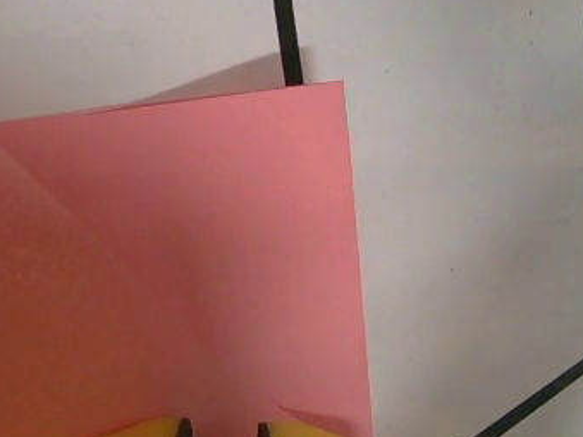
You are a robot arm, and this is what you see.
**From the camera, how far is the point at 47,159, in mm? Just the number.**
78

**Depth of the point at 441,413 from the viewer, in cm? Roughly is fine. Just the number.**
14

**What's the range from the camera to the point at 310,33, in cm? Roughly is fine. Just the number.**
11

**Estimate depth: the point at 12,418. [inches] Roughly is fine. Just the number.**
3

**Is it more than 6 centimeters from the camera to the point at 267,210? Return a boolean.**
True

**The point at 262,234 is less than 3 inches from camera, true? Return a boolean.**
False

